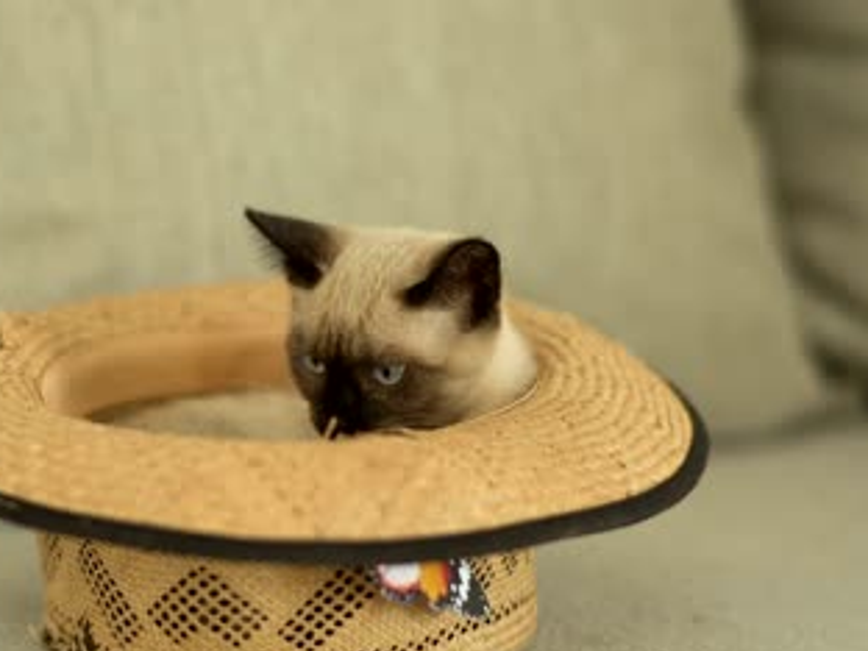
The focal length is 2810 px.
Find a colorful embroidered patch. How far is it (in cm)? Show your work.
Position in the image: (435, 585)
Endpoints: (376, 574), (485, 596)
Size in pixels = √((485 - 376)² + (596 - 574)²) = 111 px
True size ≈ 4.1 cm
Distance from the camera = focal length · true size / size in pixels = 2810 · 4.1 / 111 = 103.8 cm
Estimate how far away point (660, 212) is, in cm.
136.2
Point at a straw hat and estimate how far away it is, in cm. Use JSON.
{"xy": [271, 491], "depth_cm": 99.9}
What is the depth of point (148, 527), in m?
0.99
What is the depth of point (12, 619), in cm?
116.4
